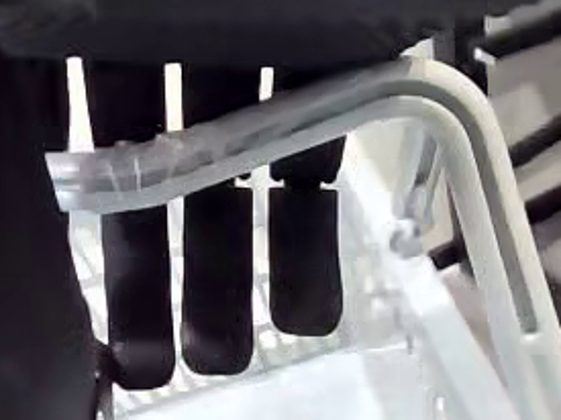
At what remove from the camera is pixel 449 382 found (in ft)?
0.87

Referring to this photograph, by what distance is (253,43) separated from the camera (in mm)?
77

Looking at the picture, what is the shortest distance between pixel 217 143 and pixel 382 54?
1.08 inches

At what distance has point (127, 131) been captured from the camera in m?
0.10

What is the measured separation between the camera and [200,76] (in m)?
0.10

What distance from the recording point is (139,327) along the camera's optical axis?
0.12 metres

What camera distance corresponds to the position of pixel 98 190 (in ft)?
0.31

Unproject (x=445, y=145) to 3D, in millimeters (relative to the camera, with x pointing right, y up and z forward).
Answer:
(26, 10, 100)

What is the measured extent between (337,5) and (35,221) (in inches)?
1.45

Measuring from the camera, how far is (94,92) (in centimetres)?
9.5

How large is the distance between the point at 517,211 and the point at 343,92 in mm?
39

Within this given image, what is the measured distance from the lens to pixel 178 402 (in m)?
0.45

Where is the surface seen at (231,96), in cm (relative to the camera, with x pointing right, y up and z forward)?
(-0.8, 1.8, 9.7)

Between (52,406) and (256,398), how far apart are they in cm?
38.6

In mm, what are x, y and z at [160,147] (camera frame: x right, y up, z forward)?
(-19, 10, 94)

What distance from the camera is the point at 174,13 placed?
0.06 m

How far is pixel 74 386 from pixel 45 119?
0.04m
